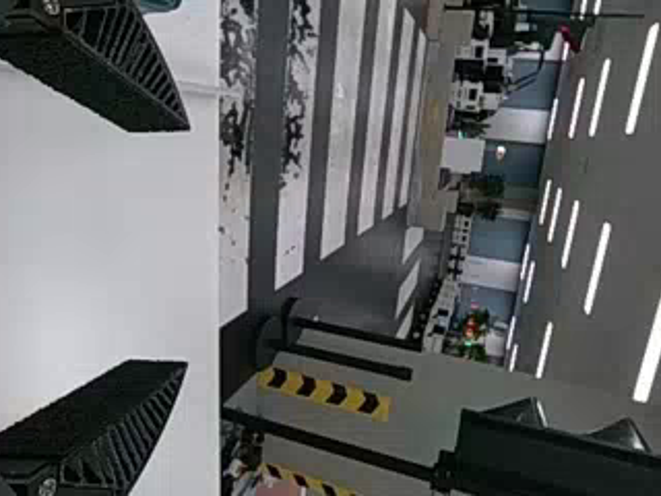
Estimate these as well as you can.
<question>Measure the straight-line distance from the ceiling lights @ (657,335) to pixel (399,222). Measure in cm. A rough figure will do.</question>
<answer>334 cm</answer>
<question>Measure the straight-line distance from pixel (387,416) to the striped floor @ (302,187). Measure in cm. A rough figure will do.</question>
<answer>146 cm</answer>
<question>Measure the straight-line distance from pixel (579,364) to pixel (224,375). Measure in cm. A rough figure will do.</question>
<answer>534 cm</answer>
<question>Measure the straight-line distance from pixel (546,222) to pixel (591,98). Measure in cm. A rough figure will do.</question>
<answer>376 cm</answer>
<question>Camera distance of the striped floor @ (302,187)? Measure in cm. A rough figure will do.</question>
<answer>286 cm</answer>
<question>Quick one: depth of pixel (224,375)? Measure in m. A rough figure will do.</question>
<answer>2.32 m</answer>
